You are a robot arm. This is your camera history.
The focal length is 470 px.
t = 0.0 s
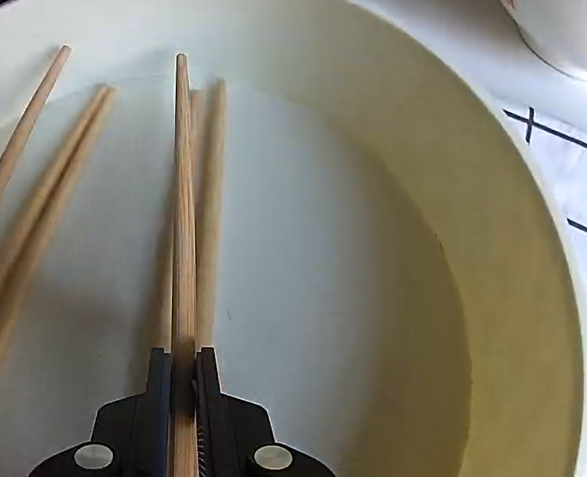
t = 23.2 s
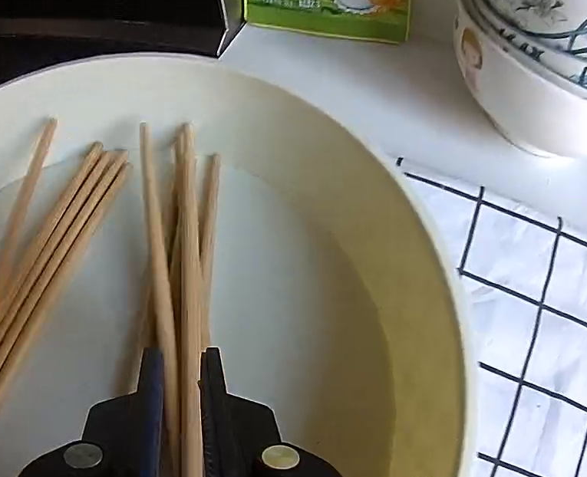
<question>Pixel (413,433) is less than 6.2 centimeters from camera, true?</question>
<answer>no</answer>
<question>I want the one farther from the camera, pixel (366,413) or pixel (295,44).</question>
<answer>pixel (295,44)</answer>
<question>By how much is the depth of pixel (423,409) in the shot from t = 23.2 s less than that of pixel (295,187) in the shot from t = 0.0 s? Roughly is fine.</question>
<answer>3 centimeters</answer>
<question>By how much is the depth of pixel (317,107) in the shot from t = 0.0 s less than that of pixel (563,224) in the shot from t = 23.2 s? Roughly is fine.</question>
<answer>4 centimeters</answer>
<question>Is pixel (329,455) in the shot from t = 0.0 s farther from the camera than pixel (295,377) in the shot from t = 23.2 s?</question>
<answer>no</answer>
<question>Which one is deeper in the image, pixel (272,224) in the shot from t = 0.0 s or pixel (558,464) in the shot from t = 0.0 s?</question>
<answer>pixel (272,224) in the shot from t = 0.0 s</answer>
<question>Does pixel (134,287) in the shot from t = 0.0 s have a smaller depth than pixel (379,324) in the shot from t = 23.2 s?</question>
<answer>yes</answer>
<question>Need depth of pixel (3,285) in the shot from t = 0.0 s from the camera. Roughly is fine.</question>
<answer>approximately 16 centimeters</answer>
